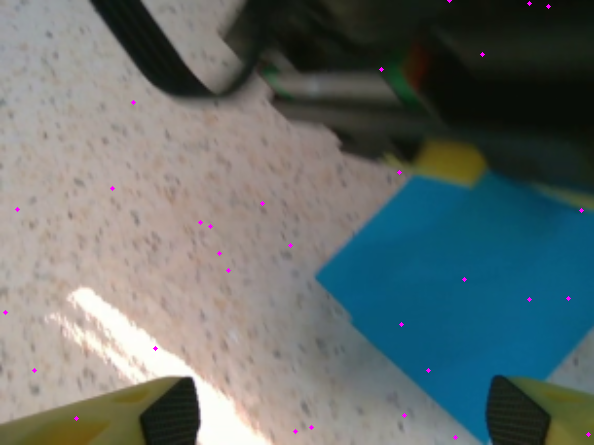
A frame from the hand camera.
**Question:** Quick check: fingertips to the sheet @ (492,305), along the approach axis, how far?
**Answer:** 7.1 cm from the fingertips.

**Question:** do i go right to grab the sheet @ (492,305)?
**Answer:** yep

